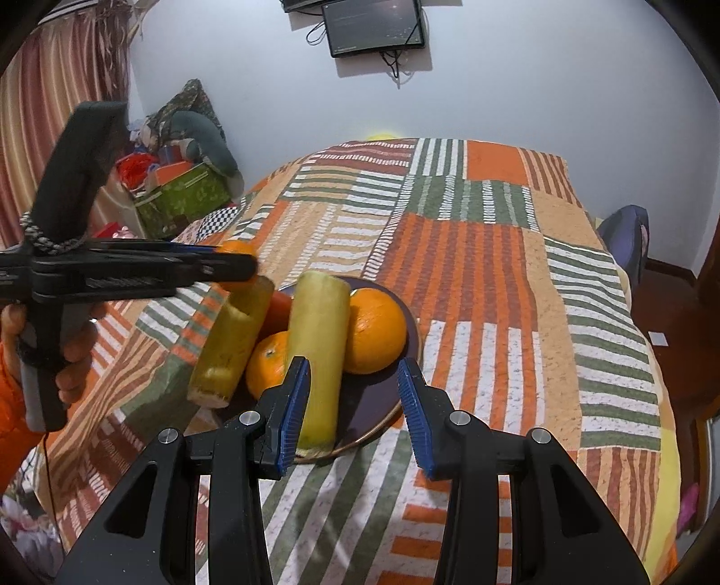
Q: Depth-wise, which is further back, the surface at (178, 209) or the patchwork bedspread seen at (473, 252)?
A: The surface at (178, 209) is more distant.
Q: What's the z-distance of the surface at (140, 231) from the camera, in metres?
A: Its depth is about 1.313 m.
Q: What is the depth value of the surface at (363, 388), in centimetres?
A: Somewhere near 20.4 cm.
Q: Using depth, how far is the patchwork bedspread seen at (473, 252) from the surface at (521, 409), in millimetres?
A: About 202 mm apart.
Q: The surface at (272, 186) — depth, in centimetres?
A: It's roughly 51.6 cm from the lens.
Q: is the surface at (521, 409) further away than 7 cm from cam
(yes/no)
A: Yes
